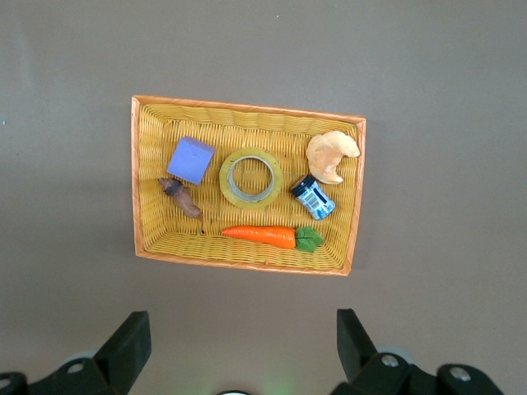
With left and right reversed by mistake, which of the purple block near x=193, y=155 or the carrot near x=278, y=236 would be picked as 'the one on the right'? The purple block
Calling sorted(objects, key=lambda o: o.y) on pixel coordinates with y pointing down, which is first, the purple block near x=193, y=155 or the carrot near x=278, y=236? The purple block
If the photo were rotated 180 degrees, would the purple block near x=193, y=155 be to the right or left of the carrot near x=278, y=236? Right
